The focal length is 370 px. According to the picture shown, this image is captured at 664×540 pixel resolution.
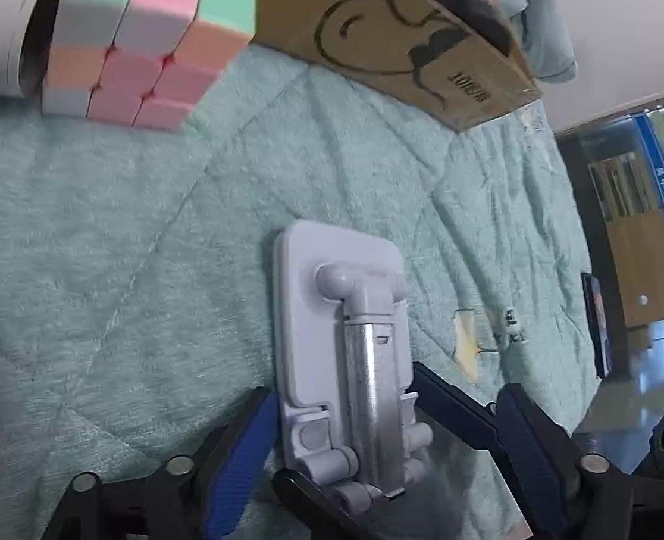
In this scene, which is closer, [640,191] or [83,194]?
[83,194]

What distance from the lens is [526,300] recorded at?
272mm

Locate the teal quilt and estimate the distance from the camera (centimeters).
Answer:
(90, 267), 9.3 centimeters

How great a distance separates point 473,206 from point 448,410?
153 mm

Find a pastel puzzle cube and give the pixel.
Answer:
[150,16]

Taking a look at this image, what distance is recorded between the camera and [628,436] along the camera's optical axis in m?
1.684

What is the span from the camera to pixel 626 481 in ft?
0.161

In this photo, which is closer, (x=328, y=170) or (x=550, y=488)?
(x=550, y=488)

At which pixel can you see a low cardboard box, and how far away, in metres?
(388,28), 0.151 metres

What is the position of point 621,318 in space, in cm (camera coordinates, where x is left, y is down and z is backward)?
(-182.1, 28.5, -178.0)

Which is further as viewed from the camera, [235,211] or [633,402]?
[633,402]

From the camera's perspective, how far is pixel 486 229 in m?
0.251

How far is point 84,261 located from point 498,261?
252 millimetres

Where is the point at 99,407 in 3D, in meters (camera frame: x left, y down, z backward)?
(0.068, 0.037, -0.084)

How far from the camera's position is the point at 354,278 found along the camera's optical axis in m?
0.130

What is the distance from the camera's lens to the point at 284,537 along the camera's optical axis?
0.344 ft

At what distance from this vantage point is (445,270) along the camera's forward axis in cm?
20.6

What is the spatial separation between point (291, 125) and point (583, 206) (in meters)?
2.475

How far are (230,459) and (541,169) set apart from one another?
49.1 cm

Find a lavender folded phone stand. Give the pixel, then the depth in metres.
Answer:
[346, 332], 0.129 metres

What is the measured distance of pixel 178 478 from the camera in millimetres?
69
